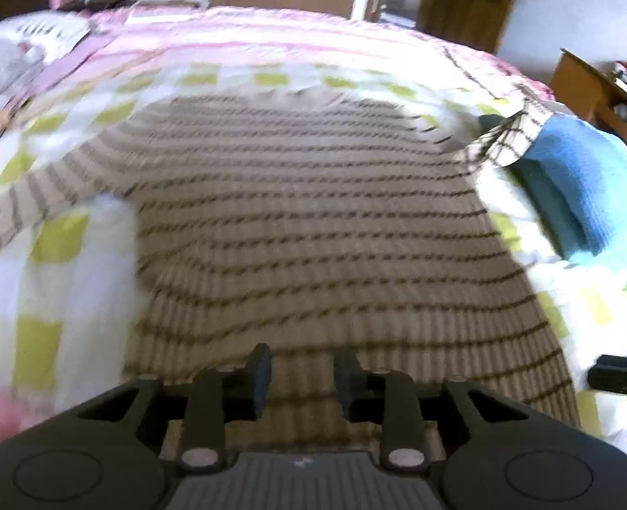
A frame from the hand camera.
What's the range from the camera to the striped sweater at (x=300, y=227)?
Approximately 29.5 cm.
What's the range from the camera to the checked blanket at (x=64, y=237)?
Approximately 25.5 cm.
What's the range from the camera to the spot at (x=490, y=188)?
Approximately 41.7 cm.
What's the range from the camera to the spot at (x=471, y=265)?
Approximately 30.2 cm.
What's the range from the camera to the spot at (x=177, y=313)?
Approximately 22.2 cm.
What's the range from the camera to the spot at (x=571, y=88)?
Approximately 129.5 cm.
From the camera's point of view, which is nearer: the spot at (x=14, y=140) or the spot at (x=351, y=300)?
The spot at (x=351, y=300).
